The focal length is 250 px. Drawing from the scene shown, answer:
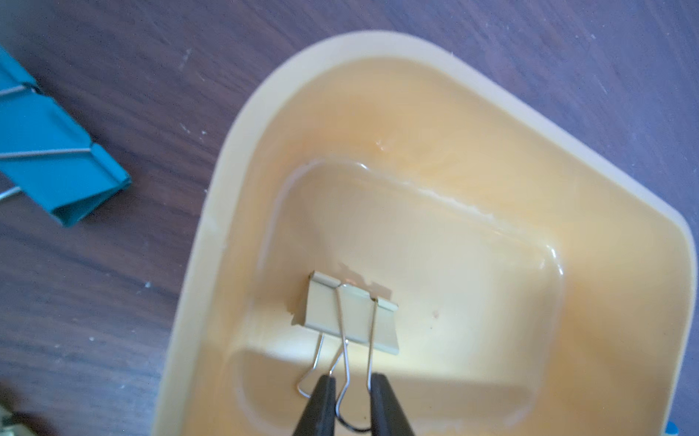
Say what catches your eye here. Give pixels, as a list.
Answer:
- shallow yellow plastic storage box [210,265]

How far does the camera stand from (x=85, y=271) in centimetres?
9.6

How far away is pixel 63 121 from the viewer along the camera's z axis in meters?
0.09

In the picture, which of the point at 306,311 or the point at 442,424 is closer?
the point at 306,311

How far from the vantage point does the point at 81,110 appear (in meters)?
0.10

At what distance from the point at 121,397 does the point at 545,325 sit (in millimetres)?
269

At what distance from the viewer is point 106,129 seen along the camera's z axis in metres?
0.10

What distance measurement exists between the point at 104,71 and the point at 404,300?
16.5 centimetres

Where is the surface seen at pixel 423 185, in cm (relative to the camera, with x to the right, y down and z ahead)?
(4.2, -1.6, 14.3)

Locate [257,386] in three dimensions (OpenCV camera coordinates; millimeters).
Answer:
(-45, 78, 117)

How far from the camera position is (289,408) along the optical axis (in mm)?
123

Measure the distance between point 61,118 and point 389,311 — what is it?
0.498ft

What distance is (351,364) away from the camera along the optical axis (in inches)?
5.26

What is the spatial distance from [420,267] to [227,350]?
109 mm

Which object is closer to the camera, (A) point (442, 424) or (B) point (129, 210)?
(B) point (129, 210)

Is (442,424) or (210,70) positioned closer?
(210,70)

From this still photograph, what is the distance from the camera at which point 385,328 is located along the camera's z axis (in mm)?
124

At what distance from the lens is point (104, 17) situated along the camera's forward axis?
0.10 metres
